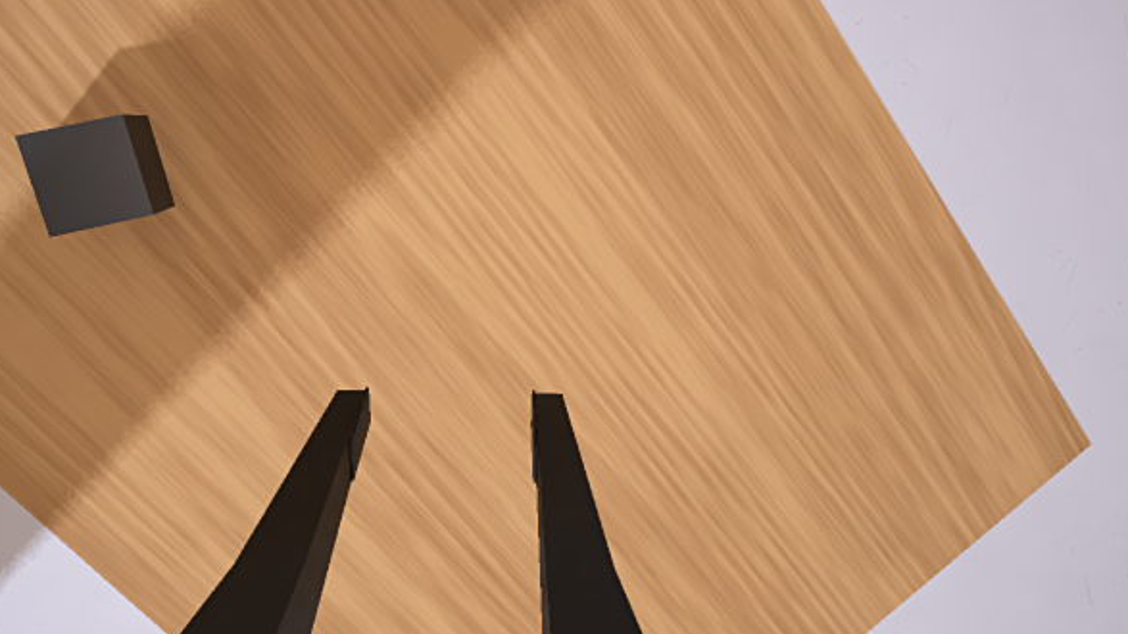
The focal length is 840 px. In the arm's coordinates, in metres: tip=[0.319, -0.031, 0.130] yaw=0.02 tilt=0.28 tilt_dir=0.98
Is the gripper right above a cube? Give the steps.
Cube: at (95, 173)
Where the gripper would land: (415, 292)
Error right in the image ≈ -0.087 m
Error up in the image ≈ 0.039 m
Image right, in the arm's axes = (cos(yaw), sin(yaw)) = (cos(0.02), sin(0.02)) = (1.000, 0.020)
Image up, in the arm's axes = (-sin(yaw), cos(yaw)) = (-0.020, 1.000)
Move = error right × image right + error up × image up = -0.087 × (1.000, 0.020) + 0.039 × (-0.020, 1.000) = (-0.088, 0.037) m
Target = tip + move = (0.319, -0.031) + (-0.088, 0.037) = (0.231, 0.006) m
Distance to move = √((-0.088)² + 0.037²) = 0.095 m
Lined up (within 0.02 m)? 0.095 ≥ 0.02, so no
